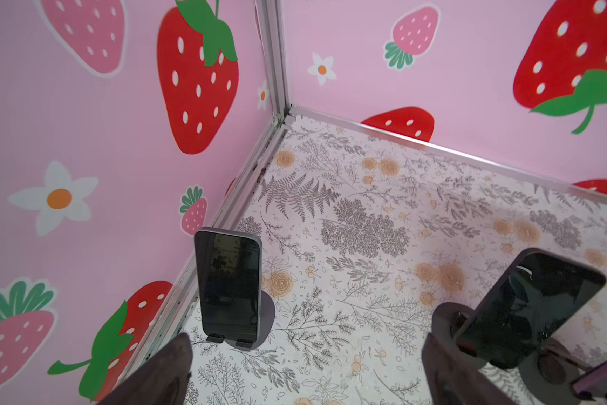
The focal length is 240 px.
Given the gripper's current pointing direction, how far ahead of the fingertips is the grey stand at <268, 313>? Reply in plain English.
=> 20.1cm along the approach axis.
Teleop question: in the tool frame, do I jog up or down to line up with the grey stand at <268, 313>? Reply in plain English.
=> Move the gripper down.
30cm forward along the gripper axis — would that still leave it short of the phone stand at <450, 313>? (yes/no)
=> No.
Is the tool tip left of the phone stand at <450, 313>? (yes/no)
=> Yes.
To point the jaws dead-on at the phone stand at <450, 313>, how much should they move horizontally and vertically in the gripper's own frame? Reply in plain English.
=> Shift 22.2cm right and 20.7cm down.
